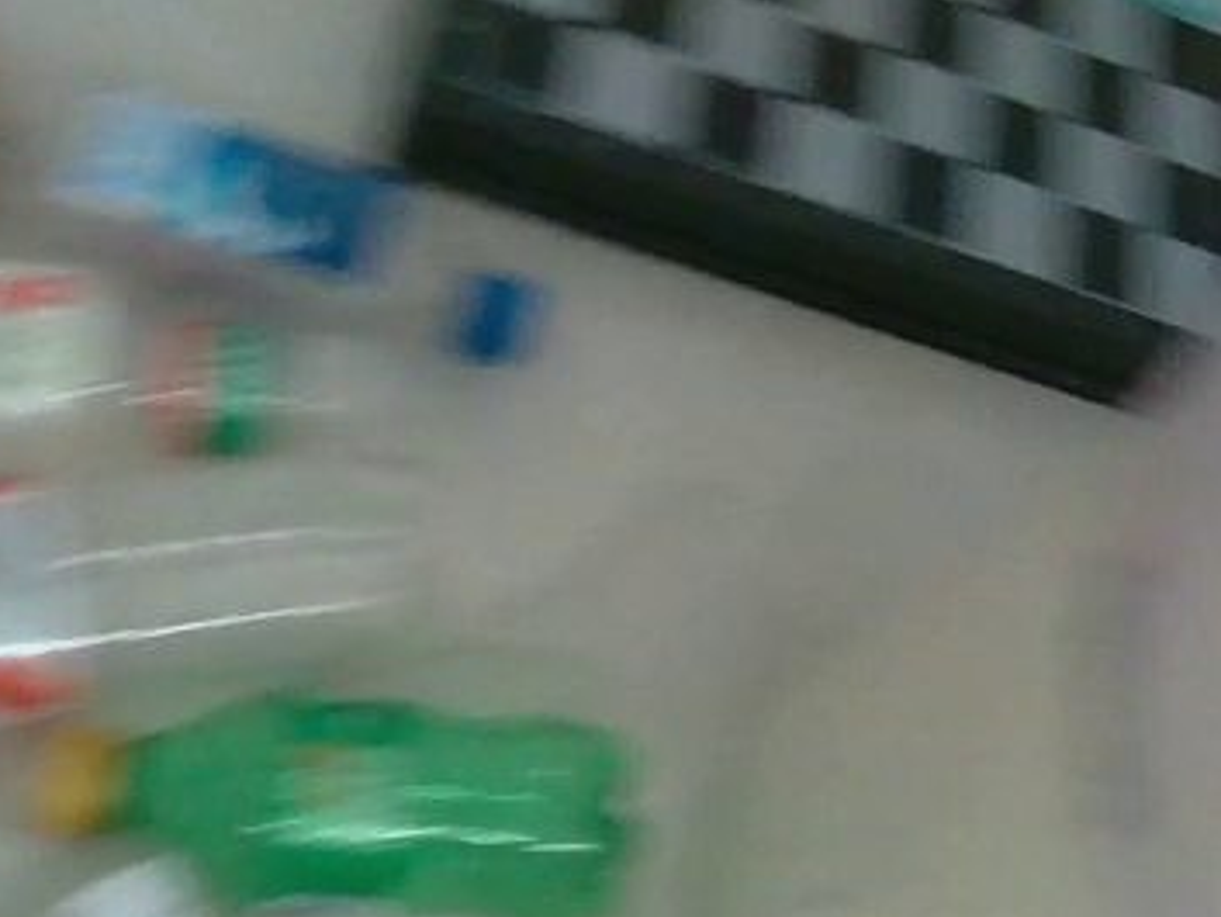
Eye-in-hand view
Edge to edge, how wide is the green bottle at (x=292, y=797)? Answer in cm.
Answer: 5.2 cm or so.
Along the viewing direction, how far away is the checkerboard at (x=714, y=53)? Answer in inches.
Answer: 19.7 in, roughly.
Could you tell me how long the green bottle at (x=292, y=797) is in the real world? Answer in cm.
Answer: around 15.8 cm
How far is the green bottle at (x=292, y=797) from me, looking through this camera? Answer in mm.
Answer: I'd say 352 mm.
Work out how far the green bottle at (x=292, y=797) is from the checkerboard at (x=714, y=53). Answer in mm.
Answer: Just about 314 mm.
